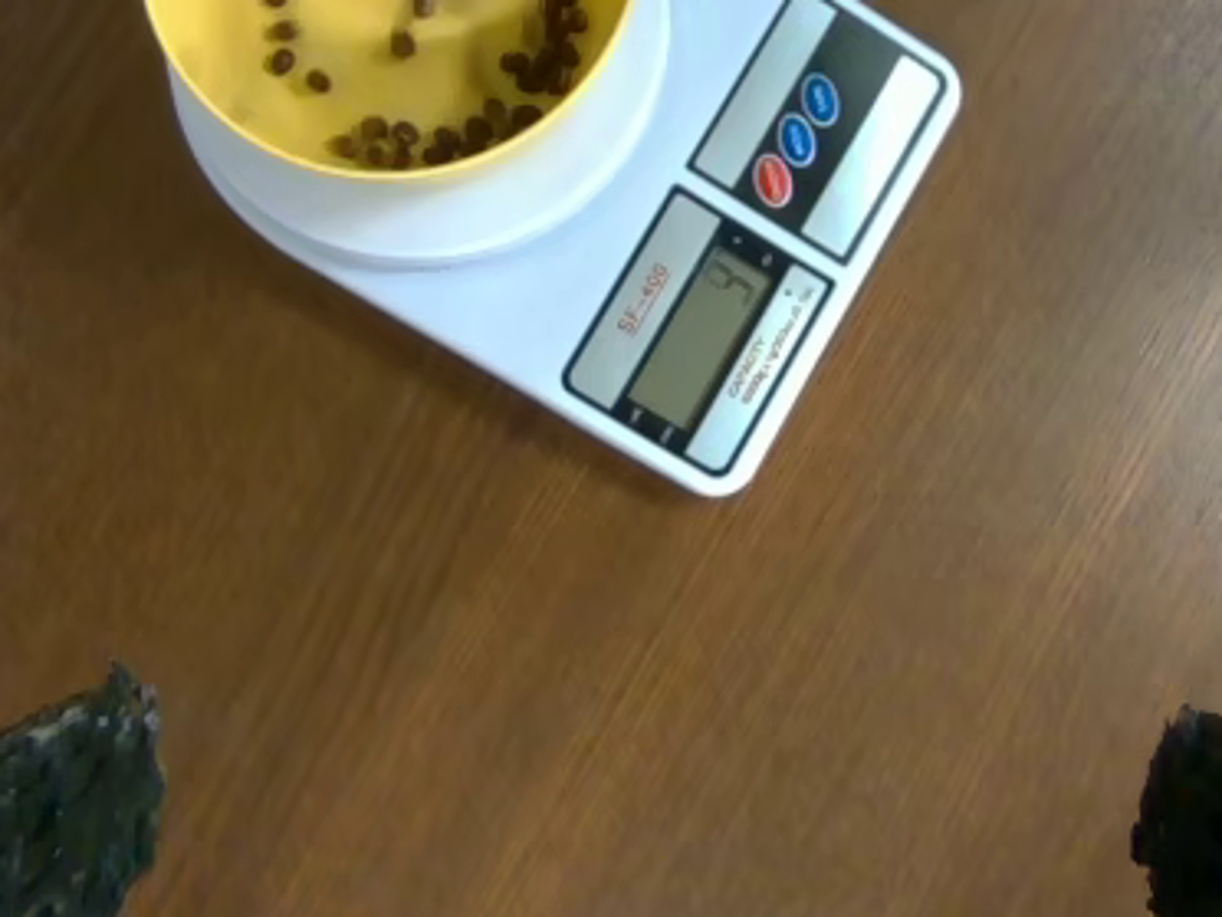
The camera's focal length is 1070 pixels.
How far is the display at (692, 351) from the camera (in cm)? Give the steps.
Actual span ≈ 5.0 cm
Edges: (657, 411), (744, 264)
Span in pixels = sqrt((744 - 657)^2 + (411 - 264)^2) = 171 px
Distance from the camera = focal length * actual span / span in pixels = 1070 * 5.0 / 171 = 31.3 cm
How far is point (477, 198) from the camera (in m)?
0.293
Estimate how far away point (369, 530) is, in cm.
31.9
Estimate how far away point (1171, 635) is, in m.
0.323
